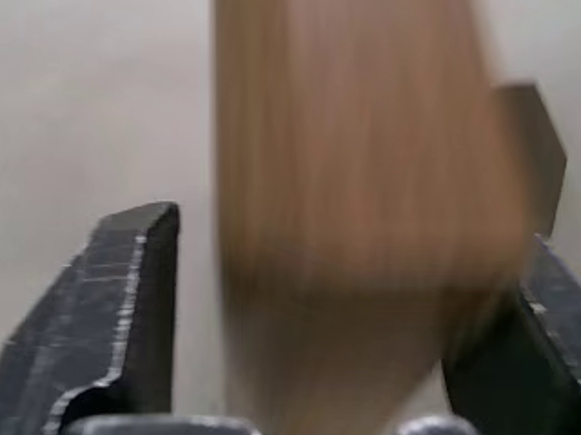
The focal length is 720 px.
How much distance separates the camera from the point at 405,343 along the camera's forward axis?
0.281 feet

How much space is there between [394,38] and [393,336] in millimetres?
34

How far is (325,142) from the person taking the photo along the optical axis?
77 mm

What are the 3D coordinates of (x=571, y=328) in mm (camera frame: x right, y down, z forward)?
(28, 11, 74)

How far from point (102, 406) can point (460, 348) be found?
4.5 cm

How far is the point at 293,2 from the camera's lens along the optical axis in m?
0.085

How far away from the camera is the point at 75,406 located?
0.060 m

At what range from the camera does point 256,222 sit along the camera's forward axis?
0.076 metres

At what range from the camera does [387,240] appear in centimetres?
7.2

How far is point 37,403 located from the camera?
0.060 meters

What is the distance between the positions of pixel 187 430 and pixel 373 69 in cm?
4.5

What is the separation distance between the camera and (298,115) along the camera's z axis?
0.078 m

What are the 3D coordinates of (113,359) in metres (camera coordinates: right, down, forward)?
(-0.016, 0.013, 0.064)

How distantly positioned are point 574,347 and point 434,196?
20mm

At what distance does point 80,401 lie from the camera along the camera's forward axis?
0.061 m

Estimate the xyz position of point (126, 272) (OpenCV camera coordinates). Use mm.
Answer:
(-18, 6, 77)
